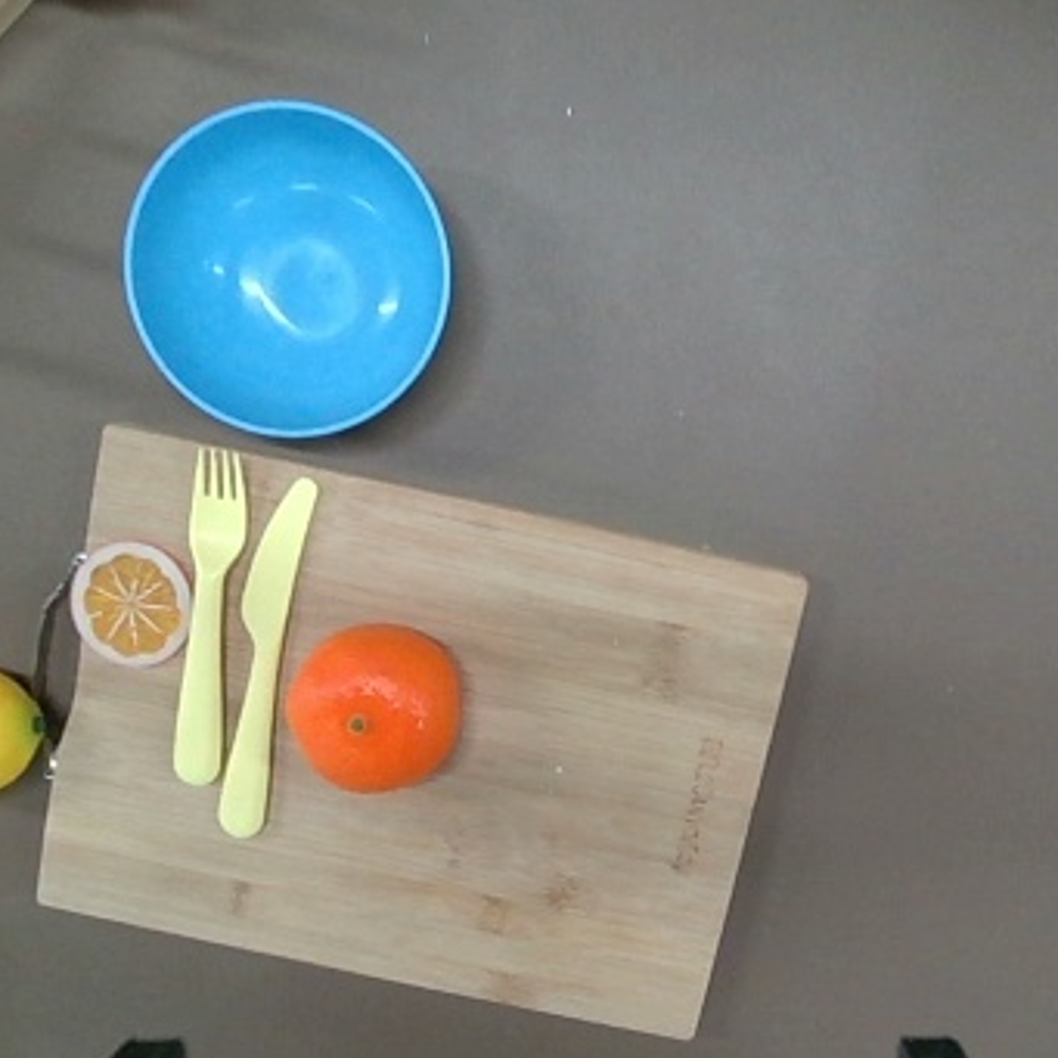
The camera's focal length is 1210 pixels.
depth at the orange slice located at (131, 594):
55.8 centimeters.
depth at the plate located at (283, 255):
53.1 centimeters.
depth at the cutting board located at (553, 876):
58.6 centimeters.
distance from the cutting board located at (553, 876) to the plate located at (283, 255):
31.4 centimeters.
